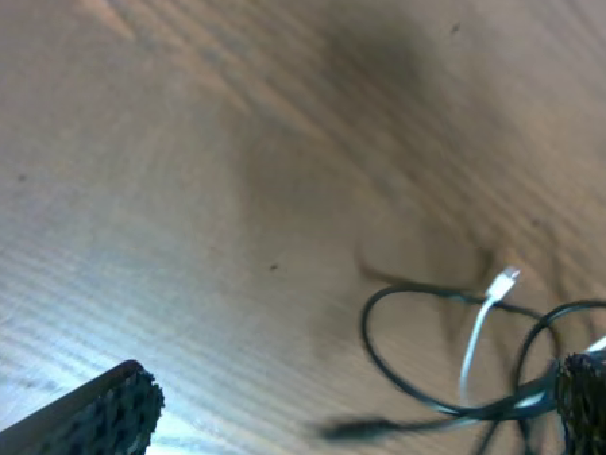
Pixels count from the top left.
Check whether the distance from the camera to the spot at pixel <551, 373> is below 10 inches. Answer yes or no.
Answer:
no
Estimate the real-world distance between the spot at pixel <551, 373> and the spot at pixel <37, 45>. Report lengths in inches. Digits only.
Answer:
15.3
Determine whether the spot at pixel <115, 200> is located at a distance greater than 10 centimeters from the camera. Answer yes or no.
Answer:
yes
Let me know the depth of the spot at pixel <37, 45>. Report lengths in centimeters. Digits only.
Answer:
24.7
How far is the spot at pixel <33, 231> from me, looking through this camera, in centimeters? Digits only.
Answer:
24.3
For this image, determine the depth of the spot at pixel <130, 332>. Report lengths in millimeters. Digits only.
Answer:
251
